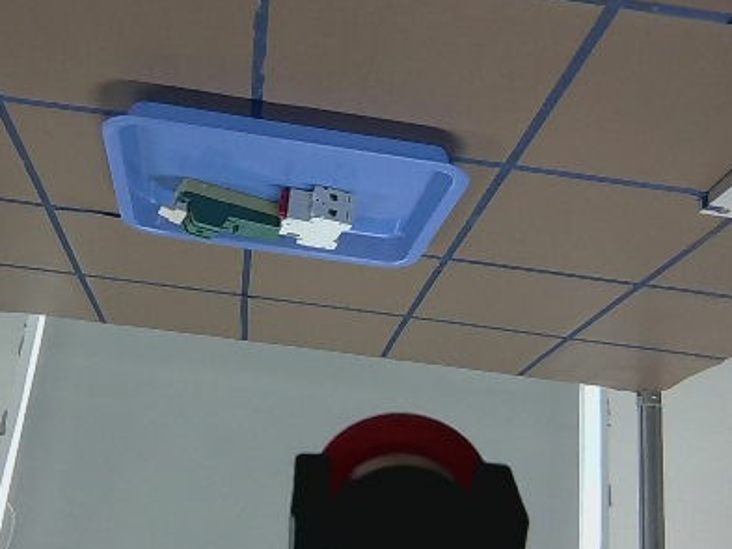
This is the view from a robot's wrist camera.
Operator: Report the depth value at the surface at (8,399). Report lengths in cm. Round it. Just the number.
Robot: 245
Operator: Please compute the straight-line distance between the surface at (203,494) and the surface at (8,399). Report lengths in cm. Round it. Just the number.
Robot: 64
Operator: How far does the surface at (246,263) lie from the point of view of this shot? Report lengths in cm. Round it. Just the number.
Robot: 112
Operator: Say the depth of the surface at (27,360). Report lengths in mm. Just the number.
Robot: 2479
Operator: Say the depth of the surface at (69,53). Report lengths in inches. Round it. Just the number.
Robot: 28
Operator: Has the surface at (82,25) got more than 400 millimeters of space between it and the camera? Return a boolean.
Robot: True
